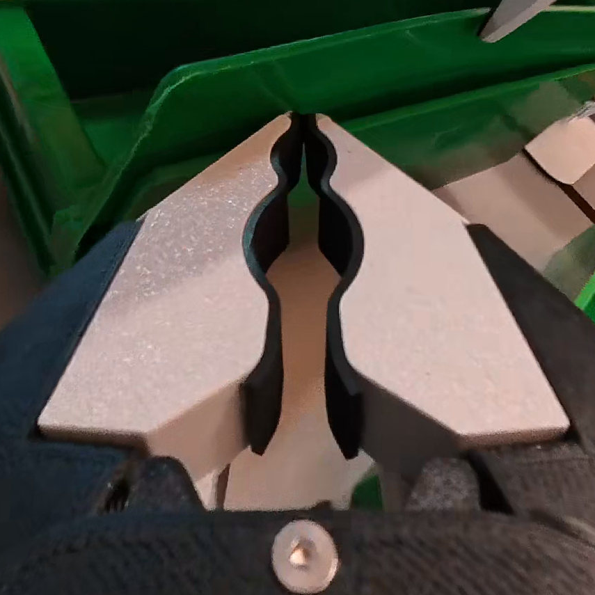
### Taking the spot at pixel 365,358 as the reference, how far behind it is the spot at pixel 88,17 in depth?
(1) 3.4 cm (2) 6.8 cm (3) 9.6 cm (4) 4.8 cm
3

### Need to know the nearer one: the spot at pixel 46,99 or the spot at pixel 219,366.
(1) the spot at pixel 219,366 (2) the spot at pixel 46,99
1

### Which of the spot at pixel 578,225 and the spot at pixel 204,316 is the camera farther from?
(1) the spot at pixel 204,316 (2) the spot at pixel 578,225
2

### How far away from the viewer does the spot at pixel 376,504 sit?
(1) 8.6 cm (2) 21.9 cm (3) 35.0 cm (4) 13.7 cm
2

